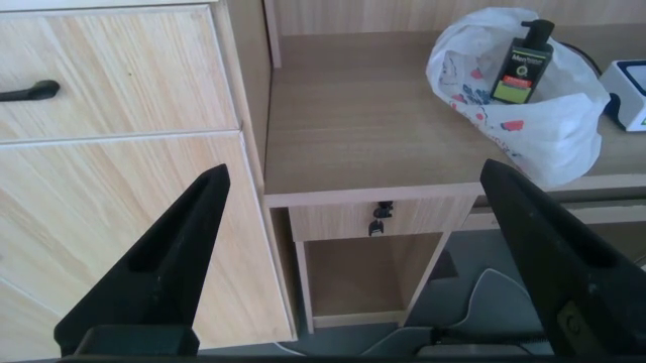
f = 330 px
From where the camera stands, is the point at x=526, y=329 or the point at x=255, y=41 closer?
the point at x=255, y=41
The bag at x=565, y=121 — depth? No need to be exact.
around 41 centimetres
Please verify whether the lens is less than 35 centimetres from the point at x=303, y=265.
no
Give me the difference in range between the point at x=621, y=37 and the point at x=603, y=264, the first being farther. No need to be exact.
around 67 centimetres
How far off is the point at x=197, y=127 from whoever took this picture? No need to be exact.
around 36 centimetres
how far away is the point at x=303, y=265 from the bag at x=565, y=121
No need to be exact.
around 50 centimetres
